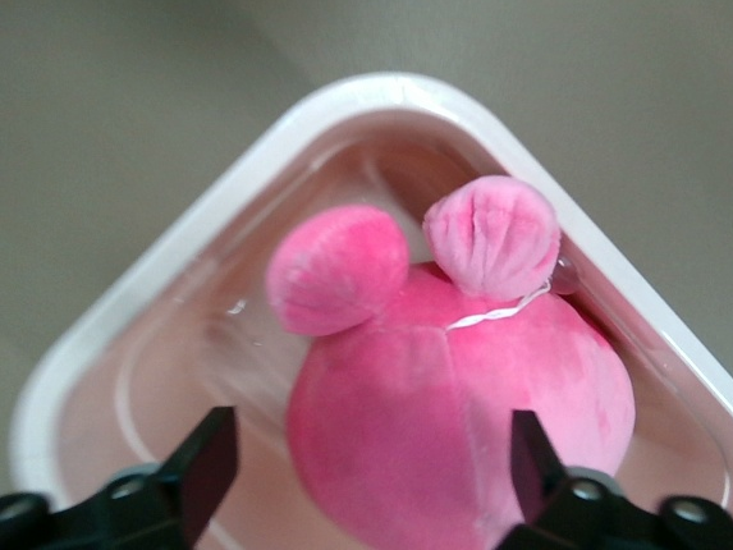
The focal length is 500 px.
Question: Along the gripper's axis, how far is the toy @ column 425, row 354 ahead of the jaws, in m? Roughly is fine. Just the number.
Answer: 0.03

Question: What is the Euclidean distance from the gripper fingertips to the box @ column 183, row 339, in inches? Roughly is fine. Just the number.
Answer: 8

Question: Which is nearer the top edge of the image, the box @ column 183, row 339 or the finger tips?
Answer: the box @ column 183, row 339

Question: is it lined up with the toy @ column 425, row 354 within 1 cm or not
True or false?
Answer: false

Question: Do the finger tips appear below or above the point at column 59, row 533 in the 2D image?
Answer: above

